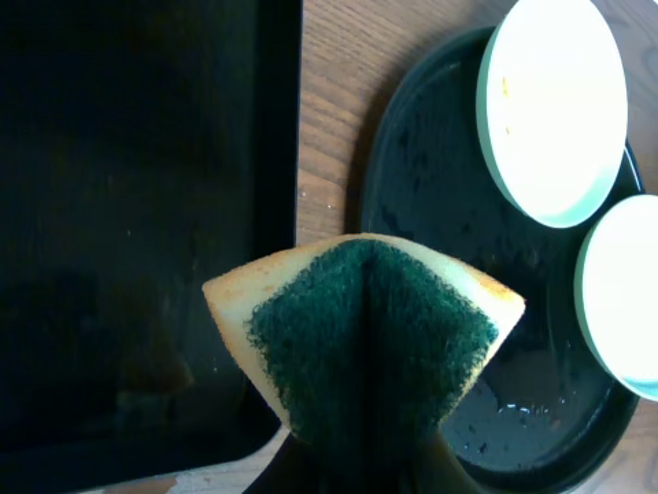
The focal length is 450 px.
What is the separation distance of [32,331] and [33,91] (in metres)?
0.10

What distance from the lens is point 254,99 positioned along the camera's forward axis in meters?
0.24

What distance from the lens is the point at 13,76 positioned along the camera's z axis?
0.19 meters

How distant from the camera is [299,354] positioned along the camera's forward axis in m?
0.07

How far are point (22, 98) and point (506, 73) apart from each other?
303mm

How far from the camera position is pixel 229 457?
0.19 metres

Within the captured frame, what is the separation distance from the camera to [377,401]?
0.221 feet

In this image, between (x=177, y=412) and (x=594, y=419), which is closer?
(x=177, y=412)

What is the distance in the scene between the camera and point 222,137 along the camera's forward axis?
0.772ft

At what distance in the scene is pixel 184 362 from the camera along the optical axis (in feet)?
0.71

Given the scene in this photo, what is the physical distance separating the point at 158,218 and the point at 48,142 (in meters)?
0.05

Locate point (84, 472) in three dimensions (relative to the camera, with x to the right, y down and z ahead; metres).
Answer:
(-0.091, 0.084, 0.172)

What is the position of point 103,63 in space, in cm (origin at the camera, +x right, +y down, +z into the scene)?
(-10.3, -8.4, 21.1)

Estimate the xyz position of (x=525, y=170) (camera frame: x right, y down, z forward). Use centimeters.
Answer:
(16.0, -6.2, 35.0)

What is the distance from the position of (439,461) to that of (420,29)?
0.32 m

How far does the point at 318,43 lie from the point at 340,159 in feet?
0.24

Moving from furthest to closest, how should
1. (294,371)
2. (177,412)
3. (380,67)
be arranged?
(380,67) → (177,412) → (294,371)

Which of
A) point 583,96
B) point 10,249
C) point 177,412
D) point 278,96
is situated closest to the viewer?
point 10,249

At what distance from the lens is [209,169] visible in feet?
0.76

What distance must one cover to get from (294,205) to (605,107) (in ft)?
1.09

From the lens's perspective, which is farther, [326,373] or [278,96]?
[278,96]

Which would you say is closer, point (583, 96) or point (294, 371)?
point (294, 371)

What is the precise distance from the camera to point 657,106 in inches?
20.30
